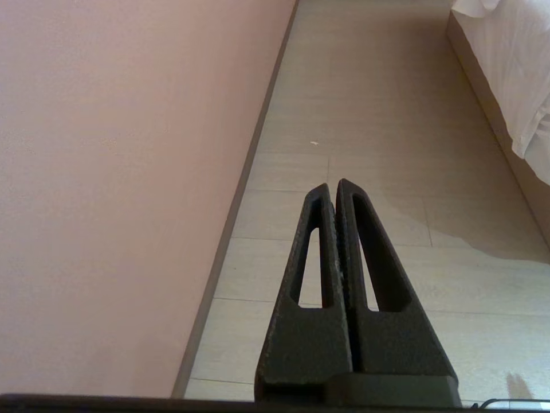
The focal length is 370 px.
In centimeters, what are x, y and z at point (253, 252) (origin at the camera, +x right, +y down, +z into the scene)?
(-5.7, 12.6, 102.1)

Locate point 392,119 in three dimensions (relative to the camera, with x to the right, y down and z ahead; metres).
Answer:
(0.448, -0.333, 1.404)

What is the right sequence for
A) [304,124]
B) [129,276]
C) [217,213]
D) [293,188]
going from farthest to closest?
[304,124] → [293,188] → [217,213] → [129,276]

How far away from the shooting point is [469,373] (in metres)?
0.747

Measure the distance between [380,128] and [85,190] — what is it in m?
1.116

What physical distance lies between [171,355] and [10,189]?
472mm

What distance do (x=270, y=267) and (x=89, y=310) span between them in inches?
21.41

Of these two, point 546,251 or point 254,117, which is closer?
point 546,251

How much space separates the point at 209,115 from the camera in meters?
0.890

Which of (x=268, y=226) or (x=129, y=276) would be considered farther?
(x=268, y=226)

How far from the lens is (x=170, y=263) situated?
716 millimetres

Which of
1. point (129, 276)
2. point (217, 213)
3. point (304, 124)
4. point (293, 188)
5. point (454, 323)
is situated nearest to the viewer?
point (129, 276)

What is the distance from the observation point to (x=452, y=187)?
1.123 metres

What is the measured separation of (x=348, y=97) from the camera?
153.2cm

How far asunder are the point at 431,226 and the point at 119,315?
0.823m

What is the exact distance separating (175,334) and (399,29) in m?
1.925

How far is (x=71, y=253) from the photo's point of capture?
45.3 centimetres

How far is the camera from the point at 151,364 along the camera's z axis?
0.653 meters

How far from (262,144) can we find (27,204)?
3.299 feet

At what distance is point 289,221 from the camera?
108.7 cm

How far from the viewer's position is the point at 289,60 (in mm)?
1800

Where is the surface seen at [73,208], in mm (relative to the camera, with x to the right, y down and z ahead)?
(-235, 3, 454)

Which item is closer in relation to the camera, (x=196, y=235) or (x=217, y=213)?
(x=196, y=235)
